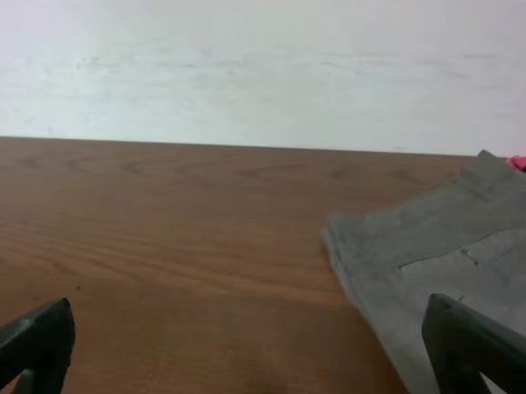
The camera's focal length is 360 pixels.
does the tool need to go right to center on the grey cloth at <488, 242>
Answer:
yes
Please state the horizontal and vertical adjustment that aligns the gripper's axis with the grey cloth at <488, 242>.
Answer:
0.237 m to the right and 0.115 m down.
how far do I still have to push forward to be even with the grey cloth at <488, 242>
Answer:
Approximately 0.226 m.
